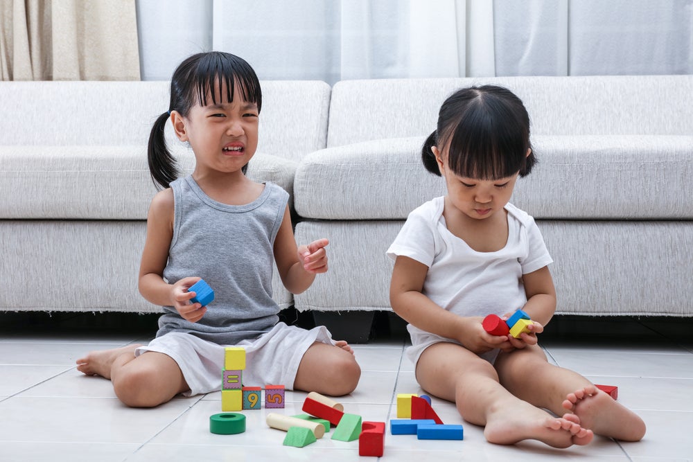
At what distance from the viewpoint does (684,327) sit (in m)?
2.01

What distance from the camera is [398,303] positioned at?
1264 millimetres

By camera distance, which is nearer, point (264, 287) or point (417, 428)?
point (417, 428)

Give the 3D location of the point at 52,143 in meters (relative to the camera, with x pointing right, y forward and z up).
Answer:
(-0.89, 2.26, 0.27)

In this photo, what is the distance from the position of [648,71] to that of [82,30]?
6.37 ft

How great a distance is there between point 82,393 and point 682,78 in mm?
1857

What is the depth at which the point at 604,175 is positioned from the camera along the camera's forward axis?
1.57 meters

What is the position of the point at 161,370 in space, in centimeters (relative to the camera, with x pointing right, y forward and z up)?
(-28, 115, -22)

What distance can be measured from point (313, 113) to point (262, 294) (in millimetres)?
1048

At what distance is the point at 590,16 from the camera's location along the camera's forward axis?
2477mm

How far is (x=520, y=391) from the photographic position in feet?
3.70

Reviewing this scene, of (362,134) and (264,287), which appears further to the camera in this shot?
(362,134)

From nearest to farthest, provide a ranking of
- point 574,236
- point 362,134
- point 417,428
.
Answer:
point 417,428 < point 574,236 < point 362,134

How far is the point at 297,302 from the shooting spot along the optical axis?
1665 millimetres

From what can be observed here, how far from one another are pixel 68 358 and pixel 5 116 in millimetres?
1104

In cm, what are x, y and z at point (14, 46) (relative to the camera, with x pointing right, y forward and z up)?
(-113, 254, 63)

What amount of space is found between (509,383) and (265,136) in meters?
1.28

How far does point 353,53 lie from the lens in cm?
254

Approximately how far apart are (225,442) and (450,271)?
1.67 ft

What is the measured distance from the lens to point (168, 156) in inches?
58.3

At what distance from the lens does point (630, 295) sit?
158 centimetres

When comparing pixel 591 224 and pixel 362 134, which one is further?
pixel 362 134

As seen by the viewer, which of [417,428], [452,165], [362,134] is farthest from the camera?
[362,134]
